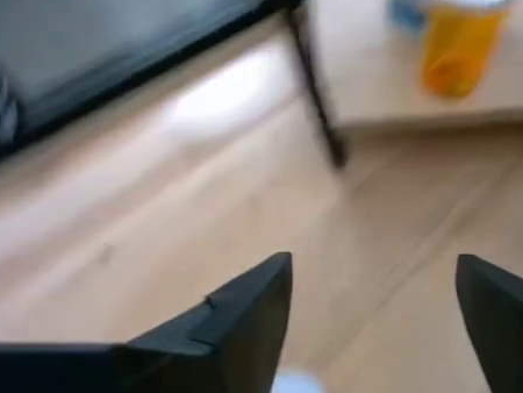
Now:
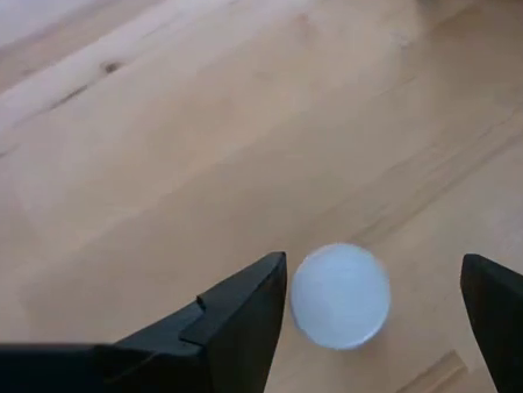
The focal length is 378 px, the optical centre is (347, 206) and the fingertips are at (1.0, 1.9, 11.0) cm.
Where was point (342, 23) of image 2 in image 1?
[283, 197]
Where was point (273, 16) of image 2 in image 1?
[231, 199]
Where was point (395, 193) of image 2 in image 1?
[339, 317]
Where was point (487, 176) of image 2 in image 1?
[407, 293]
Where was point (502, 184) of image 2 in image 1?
[420, 298]
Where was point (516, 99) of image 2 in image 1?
[418, 233]
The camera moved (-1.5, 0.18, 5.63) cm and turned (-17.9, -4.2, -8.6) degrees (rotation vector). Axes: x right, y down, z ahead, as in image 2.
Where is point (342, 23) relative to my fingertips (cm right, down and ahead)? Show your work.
In image 1: (283, 197)
Lens distortion: small
Without the rotation = (283, 197) rotated by (17.9, 4.2, 8.6) degrees = (320, 67)
Disparity in y = 67 − 23 = 44 px
Pixels from centre = 67 − 206 = -139 px
Depth = (focal length × move down − pixels from centre × move ahead) ÷ disparity = (378 × 0.18 − (-139) × 5.63) ÷ 44 = (68.04 − (-782.57)) ÷ 44 = 850.61 ÷ 44 = 19.3 cm
Right of the camera = (x − centre x) × depth ÷ focal length = (342 − 347) × 19.3 ÷ 378 = -0.3 cm
Down from the camera = (y − centre y) × depth ÷ focal length = (23 − 206) × 19.3 ÷ 378 = -9.3 cm
Offset = (right, down, depth) − fingertips = (-0.3, -9.3, 19.3) − (1.0, 1.9, 11.0) = (-1.3, -11.2, 8.3) cm
Between the fingers? no
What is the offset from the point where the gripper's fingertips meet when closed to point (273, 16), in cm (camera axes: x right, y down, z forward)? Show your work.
In image 1: (231, 199)
Lens distortion: small
Without the rotation = (231, 199) rotated by (17.9, 4.2, 8.6) degrees = (266, 61)
Disparity in y = 61 − 16 = 45 px
Pixels from centre = 61 − 206 = -145 px
Depth = (focal length × move down − pixels from centre × move ahead) ÷ disparity = (378 × 0.18 − (-145) × 5.63) ÷ 45 = (68.04 − (-816.35)) ÷ 45 = 884.39 ÷ 45 = 19.7 cm
Right of the camera = (x − centre x) × depth ÷ focal length = (273 − 347) × 19.7 ÷ 378 = -3.9 cm
Down from the camera = (y − centre y) × depth ÷ focal length = (16 − 206) × 19.7 ÷ 378 = -9.9 cm
Offset = (right, down, depth) − fingertips = (-3.9, -9.9, 19.7) − (1.0, 1.9, 11.0) = (-4.9, -11.8, 8.7) cm
Between the fingers? no
